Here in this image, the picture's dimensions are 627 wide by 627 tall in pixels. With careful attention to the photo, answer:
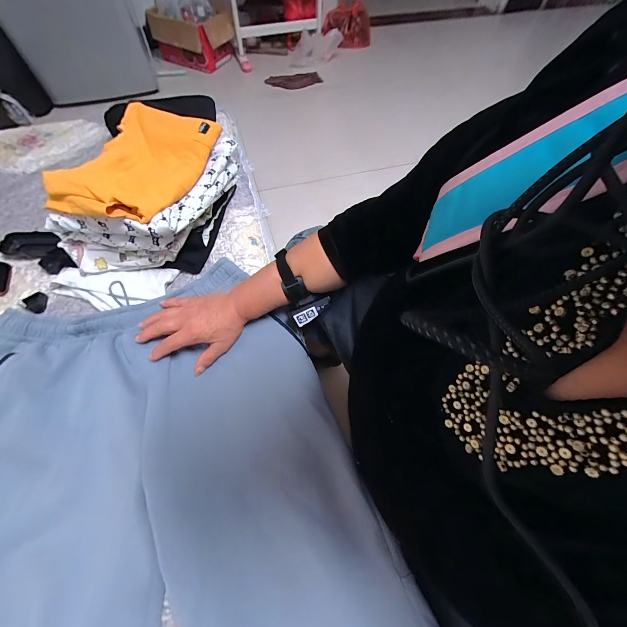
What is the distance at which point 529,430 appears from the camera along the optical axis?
0.164 m

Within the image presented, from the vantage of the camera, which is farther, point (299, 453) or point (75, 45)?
point (75, 45)

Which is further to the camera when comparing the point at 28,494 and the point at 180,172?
the point at 180,172

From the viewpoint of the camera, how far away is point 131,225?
432 millimetres

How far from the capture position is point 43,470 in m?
0.371

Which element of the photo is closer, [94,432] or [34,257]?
[94,432]

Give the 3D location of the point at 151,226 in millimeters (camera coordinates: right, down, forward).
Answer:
(-247, -132, 427)

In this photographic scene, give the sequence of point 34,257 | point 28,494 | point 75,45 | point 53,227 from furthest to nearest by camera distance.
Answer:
point 75,45, point 34,257, point 53,227, point 28,494

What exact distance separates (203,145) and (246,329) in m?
0.341

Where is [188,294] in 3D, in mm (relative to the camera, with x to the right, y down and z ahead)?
(-214, -34, 484)

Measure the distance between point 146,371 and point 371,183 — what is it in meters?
1.292

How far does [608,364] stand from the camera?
0.148 meters

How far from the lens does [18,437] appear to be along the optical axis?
38.0 centimetres

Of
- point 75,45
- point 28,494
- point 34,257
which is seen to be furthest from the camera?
point 75,45

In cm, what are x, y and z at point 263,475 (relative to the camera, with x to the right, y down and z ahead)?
(-7.0, 22.2, 39.8)

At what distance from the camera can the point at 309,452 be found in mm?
418

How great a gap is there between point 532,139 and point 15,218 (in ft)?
2.813

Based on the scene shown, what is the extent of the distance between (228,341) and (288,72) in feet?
5.973

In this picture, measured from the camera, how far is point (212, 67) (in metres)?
1.312

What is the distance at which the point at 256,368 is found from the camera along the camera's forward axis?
1.521 ft

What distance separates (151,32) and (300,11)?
0.778 metres

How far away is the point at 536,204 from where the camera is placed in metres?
0.144

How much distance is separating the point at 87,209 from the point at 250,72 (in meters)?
1.506
